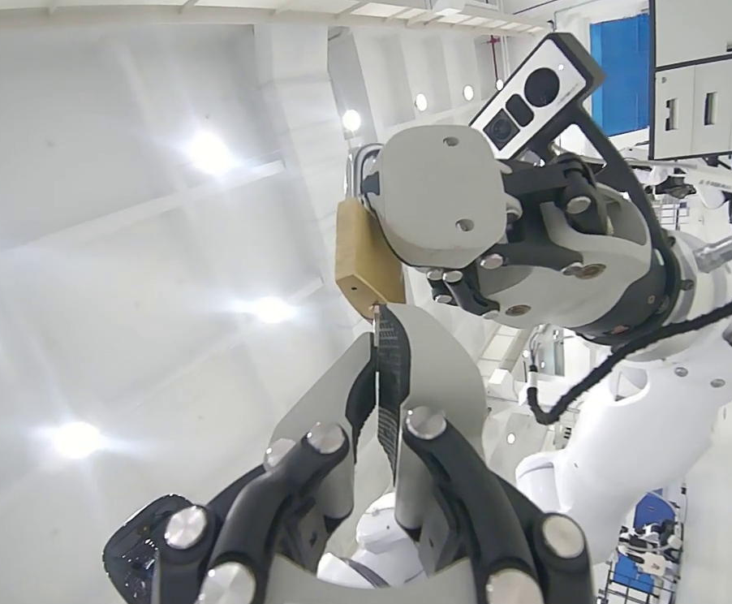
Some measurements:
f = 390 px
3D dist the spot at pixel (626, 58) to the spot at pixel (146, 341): 349.4 centimeters.
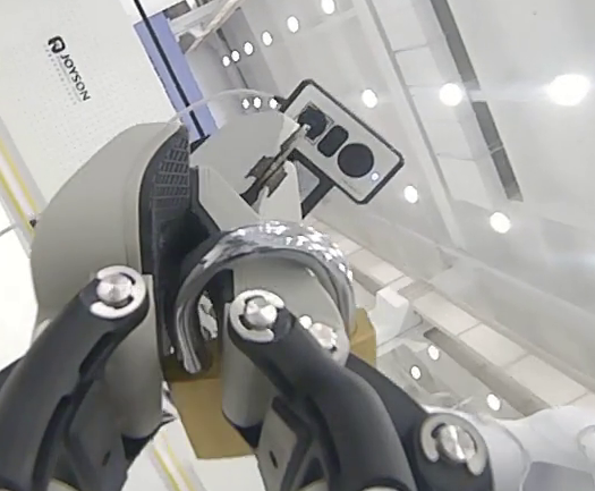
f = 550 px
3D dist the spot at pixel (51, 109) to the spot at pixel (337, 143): 304.1 centimeters.
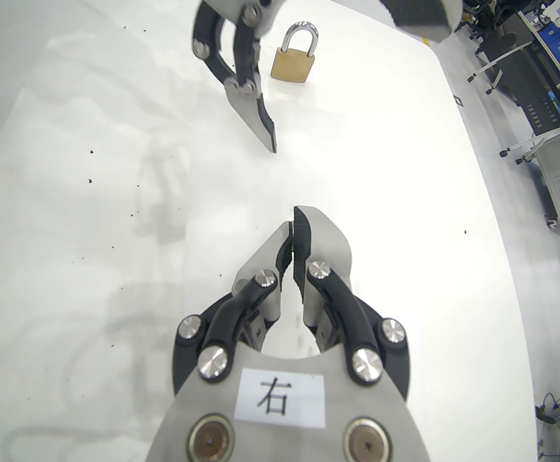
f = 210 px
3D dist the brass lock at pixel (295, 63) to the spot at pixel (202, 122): 13.2 centimeters.
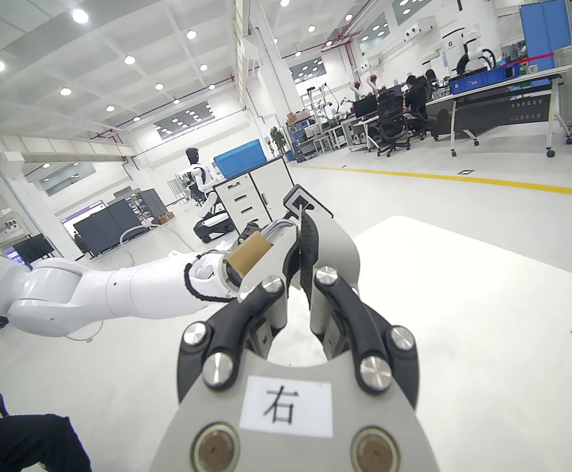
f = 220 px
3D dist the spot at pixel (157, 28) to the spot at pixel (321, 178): 389.6 centimeters.
